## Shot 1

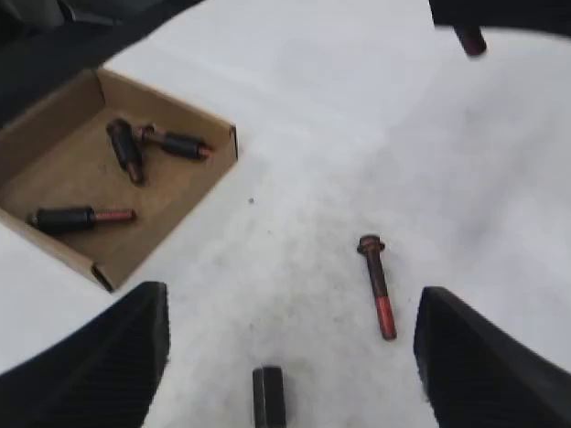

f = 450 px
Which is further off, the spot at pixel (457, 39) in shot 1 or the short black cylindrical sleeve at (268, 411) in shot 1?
The spot at pixel (457, 39) in shot 1
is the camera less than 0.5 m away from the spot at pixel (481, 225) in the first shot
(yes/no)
Yes
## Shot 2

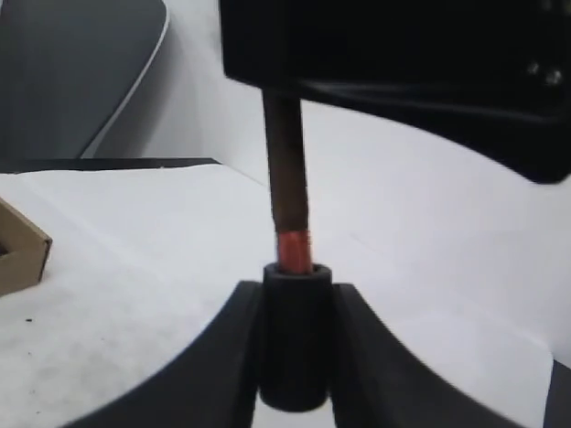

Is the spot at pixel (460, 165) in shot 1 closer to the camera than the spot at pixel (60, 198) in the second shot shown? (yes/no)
Yes
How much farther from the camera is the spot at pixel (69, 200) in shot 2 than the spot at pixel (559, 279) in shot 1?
0.200 m
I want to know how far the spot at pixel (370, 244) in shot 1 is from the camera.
0.318 m
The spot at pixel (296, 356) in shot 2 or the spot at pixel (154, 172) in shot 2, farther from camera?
The spot at pixel (154, 172) in shot 2
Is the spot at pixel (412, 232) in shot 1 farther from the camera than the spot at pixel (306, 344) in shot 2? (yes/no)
Yes
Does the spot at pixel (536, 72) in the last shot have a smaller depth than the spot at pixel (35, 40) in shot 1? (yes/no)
Yes
